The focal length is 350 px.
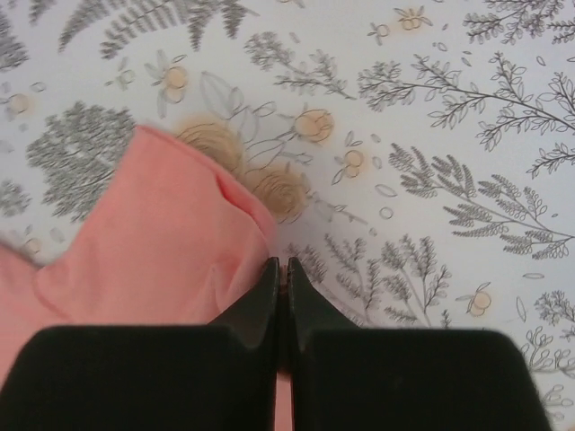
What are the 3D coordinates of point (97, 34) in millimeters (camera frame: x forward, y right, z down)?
(172, -94, -91)

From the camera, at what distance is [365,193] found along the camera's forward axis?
0.18m

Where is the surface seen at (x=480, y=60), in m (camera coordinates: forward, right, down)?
(0.174, 0.096, -0.079)

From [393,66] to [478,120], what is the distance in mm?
51

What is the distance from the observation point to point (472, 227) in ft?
0.59

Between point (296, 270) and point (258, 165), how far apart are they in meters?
0.07

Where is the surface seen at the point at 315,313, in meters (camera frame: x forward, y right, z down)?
(0.087, 0.007, 0.023)

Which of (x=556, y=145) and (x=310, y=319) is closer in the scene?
(x=310, y=319)

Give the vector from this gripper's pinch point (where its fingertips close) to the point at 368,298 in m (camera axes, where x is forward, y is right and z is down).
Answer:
(0.035, 0.044, 0.022)

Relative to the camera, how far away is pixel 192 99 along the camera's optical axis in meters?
0.17

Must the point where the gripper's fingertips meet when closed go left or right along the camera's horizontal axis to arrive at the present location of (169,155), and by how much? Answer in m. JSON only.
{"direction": "left", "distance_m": 0.057}

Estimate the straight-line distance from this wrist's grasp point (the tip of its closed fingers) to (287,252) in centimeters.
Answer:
3.2

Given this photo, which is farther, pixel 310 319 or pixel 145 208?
pixel 145 208

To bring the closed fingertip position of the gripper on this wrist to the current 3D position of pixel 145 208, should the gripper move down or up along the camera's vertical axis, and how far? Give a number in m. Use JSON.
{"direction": "up", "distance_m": 0.024}

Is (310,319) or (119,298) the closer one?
(310,319)

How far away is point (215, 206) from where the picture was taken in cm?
17.1

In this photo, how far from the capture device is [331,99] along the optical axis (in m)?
0.17

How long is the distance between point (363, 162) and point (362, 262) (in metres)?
0.05

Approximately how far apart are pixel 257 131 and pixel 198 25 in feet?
0.19

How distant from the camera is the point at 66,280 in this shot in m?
0.18

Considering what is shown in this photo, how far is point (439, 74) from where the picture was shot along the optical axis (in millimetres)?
174

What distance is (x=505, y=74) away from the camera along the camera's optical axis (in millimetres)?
174

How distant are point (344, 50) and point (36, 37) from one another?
152mm

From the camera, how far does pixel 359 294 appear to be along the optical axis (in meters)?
0.18
